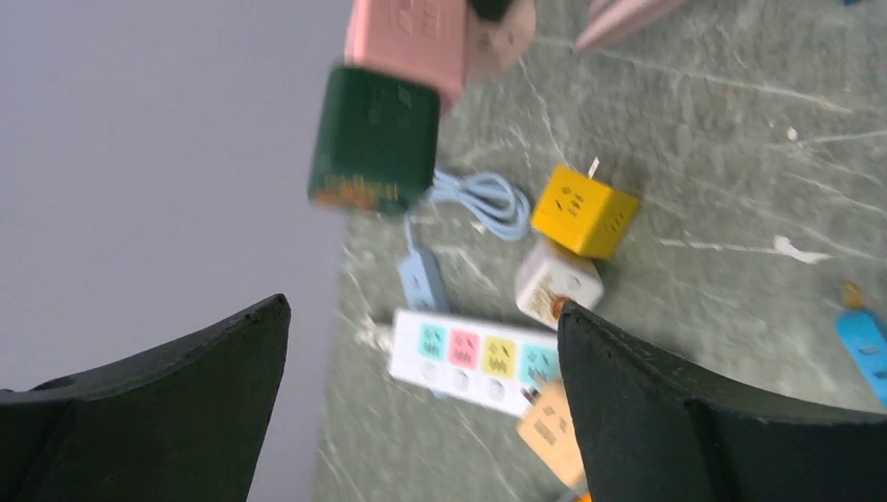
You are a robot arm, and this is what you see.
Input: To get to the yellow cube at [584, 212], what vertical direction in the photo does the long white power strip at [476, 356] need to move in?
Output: up
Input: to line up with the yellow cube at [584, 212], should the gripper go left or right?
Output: right
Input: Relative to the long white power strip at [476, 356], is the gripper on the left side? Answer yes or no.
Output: yes
